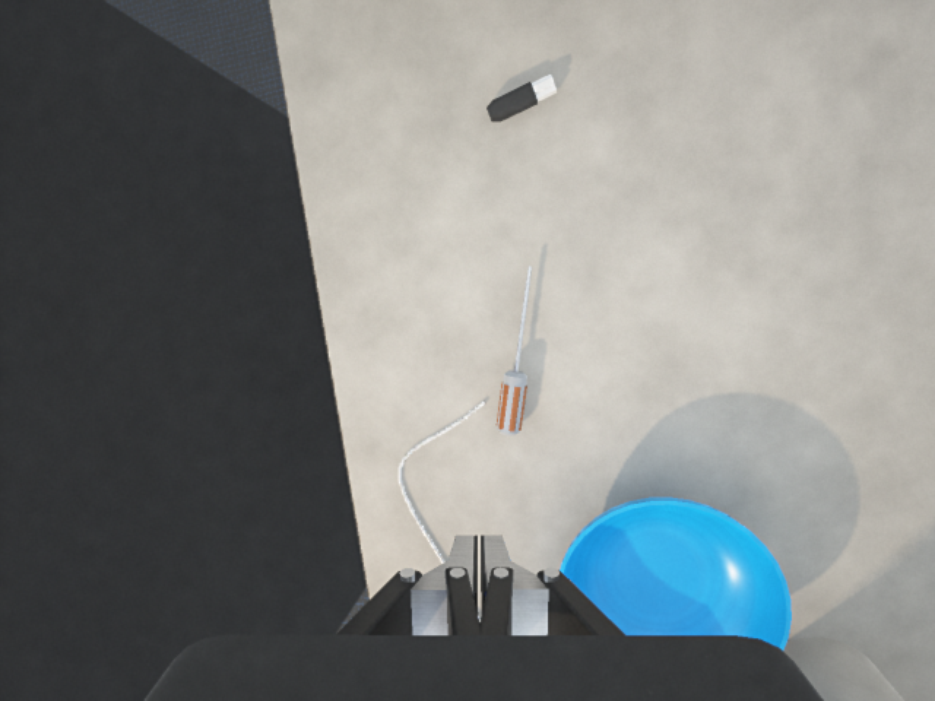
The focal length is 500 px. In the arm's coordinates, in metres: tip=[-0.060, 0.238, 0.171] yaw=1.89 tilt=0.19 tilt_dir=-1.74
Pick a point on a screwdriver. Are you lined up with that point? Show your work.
Screwdriver: at (514, 383)
Spot straight below the gripper: (524, 408)
Error right in the picture ~ -0.007 m
Error up in the picture ~ 0.024 m
Picture right, in the arm's axes = (cos(yaw), sin(yaw)) = (cos(1.89), sin(1.89)) = (-0.314, 0.949)
Picture up, in the arm's axes = (-sin(yaw), cos(yaw)) = (-0.949, -0.314)
Move = error right * picture right + error up * picture up = -0.007 * (-0.314, 0.949) + 0.024 * (-0.949, -0.314) = (-0.021, -0.014) m
Goal = tip + move = (-0.060, 0.238) + (-0.021, -0.014) = (-0.081, 0.224) m
Length of the move = sqrt((-0.021)**2 + (-0.014)**2) = 0.025 m
Lined up (within 0.02 m)? 0.025 >= 0.02, so no
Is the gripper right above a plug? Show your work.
Plug: at (520, 98)
Spot straight below the gripper: (524, 408)
Error right in the picture ~ -0.002 m
Error up in the picture ~ 0.232 m
Picture right, in the arm's axes = (cos(yaw), sin(yaw)) = (cos(1.89), sin(1.89)) = (-0.314, 0.949)
Picture up, in the arm's axes = (-sin(yaw), cos(yaw)) = (-0.949, -0.314)
Move = error right * picture right + error up * picture up = -0.002 * (-0.314, 0.949) + 0.232 * (-0.949, -0.314) = (-0.220, -0.075) m
Goal = tip + move = (-0.060, 0.238) + (-0.220, -0.075) = (-0.280, 0.163) m
Length of the move = sqrt((-0.220)**2 + (-0.075)**2) = 0.232 m
Lined up (within 0.02 m)? 0.232 >= 0.02, so no
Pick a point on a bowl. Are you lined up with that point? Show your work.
Bowl: at (680, 573)
Spot straight below the gripper: (524, 408)
Error right in the picture ~ 0.120 m
Error up in the picture ~ -0.127 m
Picture right, in the arm's axes = (cos(yaw), sin(yaw)) = (cos(1.89), sin(1.89)) = (-0.314, 0.949)
Picture up, in the arm's axes = (-sin(yaw), cos(yaw)) = (-0.949, -0.314)
Move = error right * picture right + error up * picture up = 0.120 * (-0.314, 0.949) + (-0.127) * (-0.949, -0.314) = (0.083, 0.154) m
Goal = tip + move = (-0.060, 0.238) + (0.083, 0.154) = (0.023, 0.392) m
Length of the move = sqrt(0.083**2 + 0.154**2) = 0.175 m
Lined up (within 0.02 m)? 0.175 >= 0.02, so no
